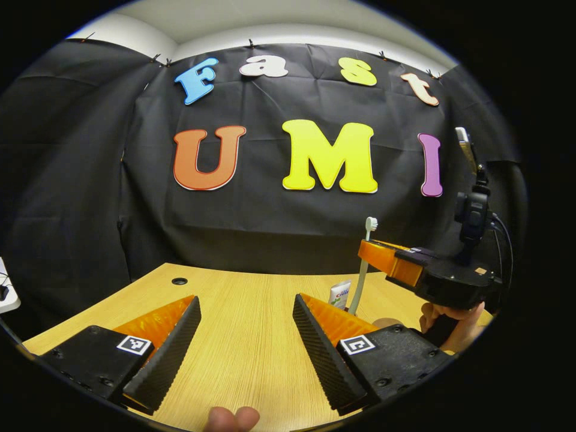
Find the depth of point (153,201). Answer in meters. The distance between the camera and point (153,201) comes out to 0.579 metres.
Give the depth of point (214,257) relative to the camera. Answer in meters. The camera is separated from point (214,257) by 0.624 metres.
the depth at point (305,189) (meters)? The depth of point (305,189) is 0.655 metres.
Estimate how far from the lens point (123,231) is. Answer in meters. From the lens, point (123,231) is about 0.532 metres away.
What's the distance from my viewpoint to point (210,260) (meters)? Along the camera's viewing axis, point (210,260) is 0.624 metres out.
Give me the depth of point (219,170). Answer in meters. The camera is separated from point (219,170) by 0.635 metres.
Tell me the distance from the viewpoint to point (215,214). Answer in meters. The photo places point (215,214) at a depth of 0.630 metres.
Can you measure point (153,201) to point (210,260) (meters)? A straight line from point (153,201) to point (210,260) would be 0.336 metres long.
